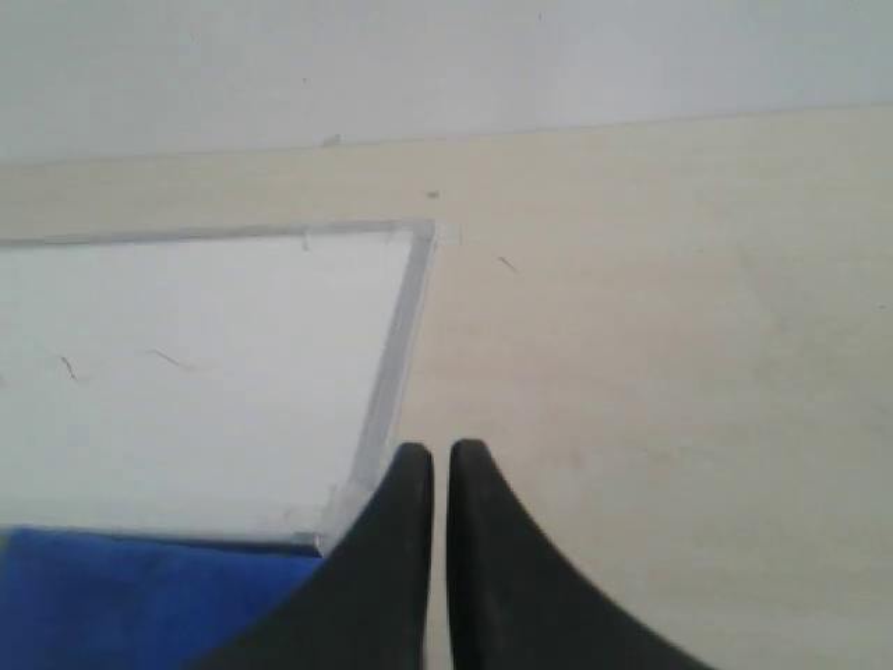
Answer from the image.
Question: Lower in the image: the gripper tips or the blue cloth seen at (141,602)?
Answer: In the image, the blue cloth seen at (141,602) appears lower than the gripper tips.

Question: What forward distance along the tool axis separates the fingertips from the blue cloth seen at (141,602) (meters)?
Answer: About 0.115 meters, forward only.

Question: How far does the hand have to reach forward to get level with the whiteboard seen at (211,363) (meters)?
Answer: 0.300 meters ahead.

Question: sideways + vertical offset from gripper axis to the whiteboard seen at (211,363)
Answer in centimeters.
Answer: Move 14.5 centimeters left and 11.6 centimeters down.

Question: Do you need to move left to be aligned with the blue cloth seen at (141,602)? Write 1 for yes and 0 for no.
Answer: 1

